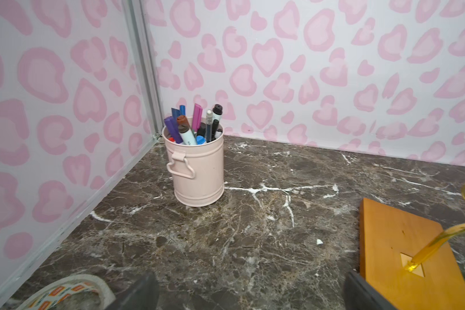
**Fingertips to the tape roll at pixel (51, 294), what's the distance, in cm?**
25.1 centimeters

**the move, not forward, that aims the claw at the markers at pixel (187, 134), in cm?**
Left: 8.3 centimeters, up: 1.4 centimeters

**Is the pink can at pixel (199, 176) to the gripper's left or to its right?**
Left

**From the tips of the fingers, how far forward along the approach axis is the markers at pixel (187, 134), in cm?**
18.8 centimeters

